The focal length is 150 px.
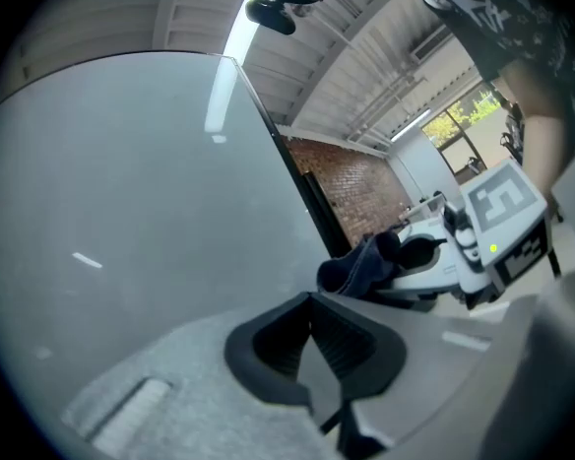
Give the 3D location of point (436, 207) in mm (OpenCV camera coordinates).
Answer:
(3410, -486, 2439)

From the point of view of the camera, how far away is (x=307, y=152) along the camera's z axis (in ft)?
5.658

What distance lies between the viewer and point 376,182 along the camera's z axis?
2.415 metres

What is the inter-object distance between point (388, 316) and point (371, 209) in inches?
88.60

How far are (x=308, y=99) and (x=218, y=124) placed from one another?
1918mm

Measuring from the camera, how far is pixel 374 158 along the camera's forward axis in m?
3.001

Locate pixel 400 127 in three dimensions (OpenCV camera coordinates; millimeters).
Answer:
(2849, -2630, 2687)

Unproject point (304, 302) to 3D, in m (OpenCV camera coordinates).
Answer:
(0.011, 0.051, 0.098)

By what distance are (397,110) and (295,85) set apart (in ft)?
8.131

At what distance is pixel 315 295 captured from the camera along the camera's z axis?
102mm

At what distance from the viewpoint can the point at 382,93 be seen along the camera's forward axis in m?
1.605

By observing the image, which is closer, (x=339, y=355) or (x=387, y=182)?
(x=339, y=355)

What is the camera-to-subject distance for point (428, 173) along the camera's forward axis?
2649mm

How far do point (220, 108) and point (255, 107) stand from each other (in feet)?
0.224

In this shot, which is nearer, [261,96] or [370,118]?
[261,96]

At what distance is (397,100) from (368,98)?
0.565 metres

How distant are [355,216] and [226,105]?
1.758 meters

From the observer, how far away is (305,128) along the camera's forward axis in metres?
2.084

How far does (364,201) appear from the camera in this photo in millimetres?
1938

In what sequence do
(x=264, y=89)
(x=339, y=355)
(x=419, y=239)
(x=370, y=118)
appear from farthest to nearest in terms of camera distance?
1. (x=370, y=118)
2. (x=264, y=89)
3. (x=419, y=239)
4. (x=339, y=355)

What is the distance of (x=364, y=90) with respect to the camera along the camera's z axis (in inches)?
60.99

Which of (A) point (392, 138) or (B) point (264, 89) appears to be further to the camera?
(A) point (392, 138)

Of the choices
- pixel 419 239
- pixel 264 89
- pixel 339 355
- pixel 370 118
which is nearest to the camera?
pixel 339 355
